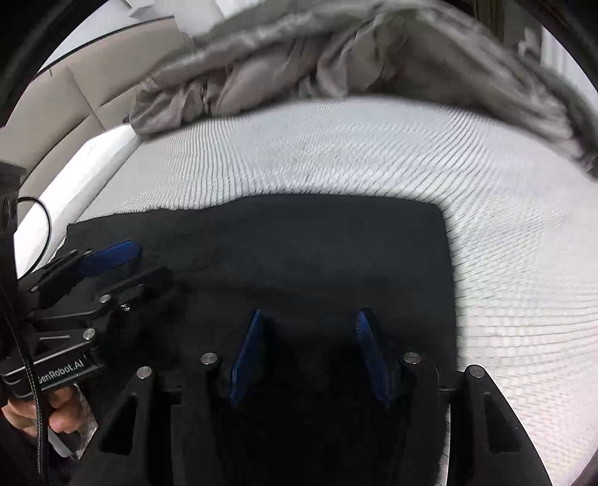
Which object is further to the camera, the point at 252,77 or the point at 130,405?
the point at 252,77

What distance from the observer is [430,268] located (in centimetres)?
14.6

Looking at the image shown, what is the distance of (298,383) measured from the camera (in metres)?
0.120

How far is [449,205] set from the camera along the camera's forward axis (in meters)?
0.177

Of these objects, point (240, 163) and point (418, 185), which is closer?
point (418, 185)

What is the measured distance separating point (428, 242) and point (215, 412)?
171 millimetres

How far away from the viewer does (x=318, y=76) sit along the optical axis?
378mm

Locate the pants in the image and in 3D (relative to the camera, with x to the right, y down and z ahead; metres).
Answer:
(299, 254), at (-0.003, -0.001, 0.174)

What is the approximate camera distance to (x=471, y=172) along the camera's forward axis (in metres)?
0.193

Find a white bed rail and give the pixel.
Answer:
[75,176]

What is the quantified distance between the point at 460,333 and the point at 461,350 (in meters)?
0.011

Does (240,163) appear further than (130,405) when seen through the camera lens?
Yes

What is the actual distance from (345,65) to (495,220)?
0.413 metres

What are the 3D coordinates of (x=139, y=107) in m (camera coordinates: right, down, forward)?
(-0.473, -0.428, 0.435)

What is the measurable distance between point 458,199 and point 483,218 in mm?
31

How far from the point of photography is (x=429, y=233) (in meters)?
0.163

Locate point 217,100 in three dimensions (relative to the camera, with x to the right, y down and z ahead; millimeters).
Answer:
(-201, -363, 422)

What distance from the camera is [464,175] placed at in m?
0.193

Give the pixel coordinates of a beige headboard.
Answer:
(86, 86)

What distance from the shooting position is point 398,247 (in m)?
0.160
